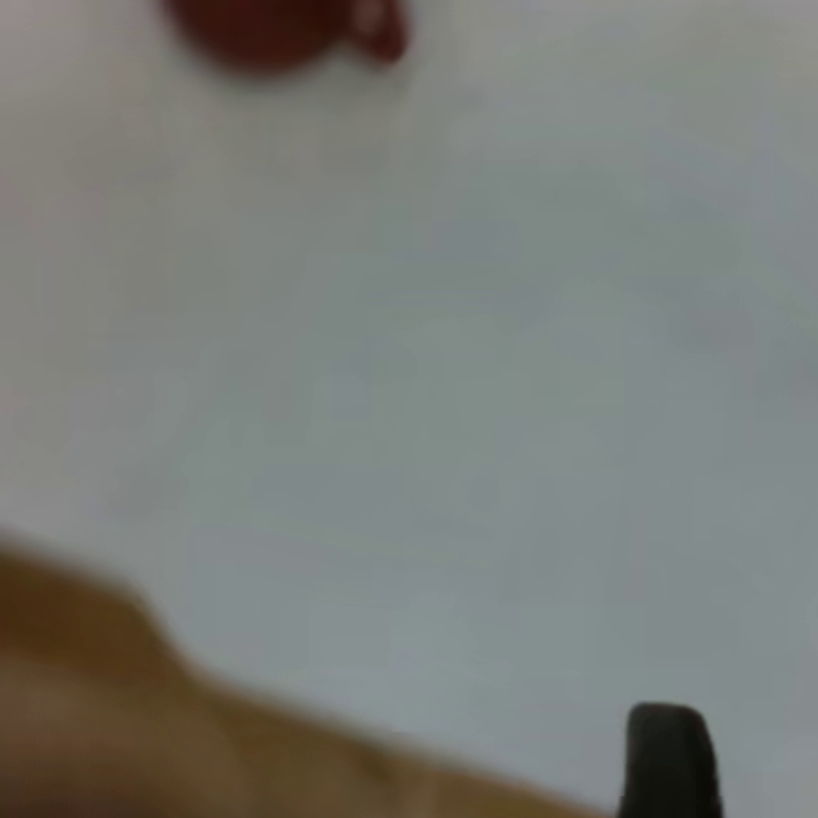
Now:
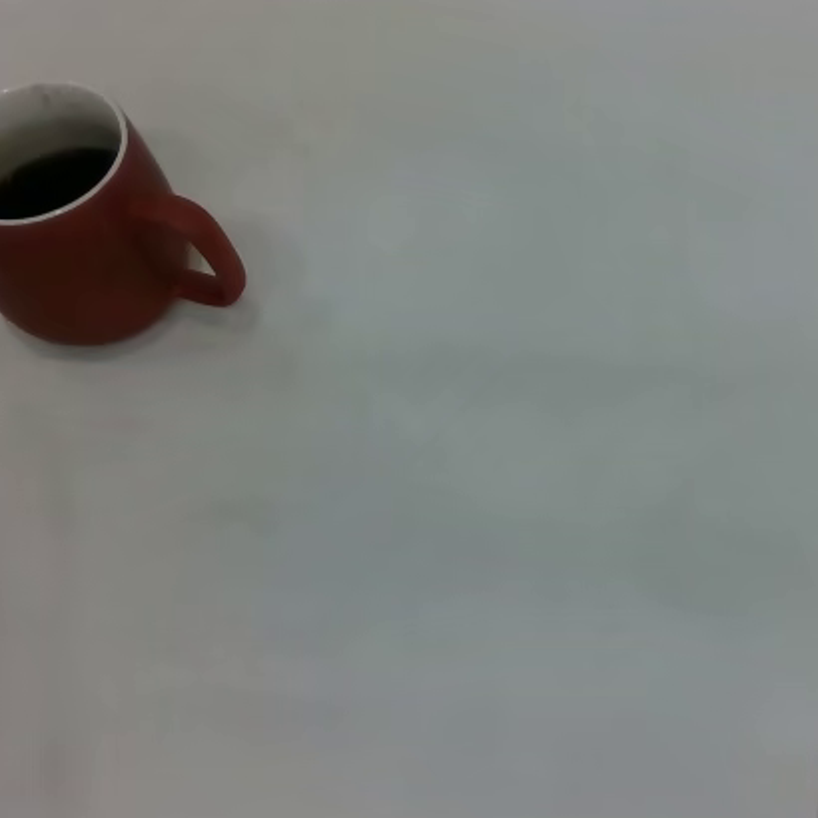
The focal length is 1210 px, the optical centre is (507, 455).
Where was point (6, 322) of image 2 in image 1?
[170, 24]
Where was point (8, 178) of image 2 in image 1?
out of view
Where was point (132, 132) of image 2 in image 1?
out of view
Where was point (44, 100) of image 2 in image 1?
out of view
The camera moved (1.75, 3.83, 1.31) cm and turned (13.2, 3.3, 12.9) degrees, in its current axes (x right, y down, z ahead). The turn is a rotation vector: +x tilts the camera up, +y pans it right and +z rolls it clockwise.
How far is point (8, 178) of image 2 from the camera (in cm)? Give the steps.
Same point in image 1: out of view, so can't triangulate
Depth by eye ≈ 53.9 cm
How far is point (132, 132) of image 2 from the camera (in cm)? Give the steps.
Same point in image 1: out of view, so can't triangulate
Depth by eye ≈ 51.4 cm
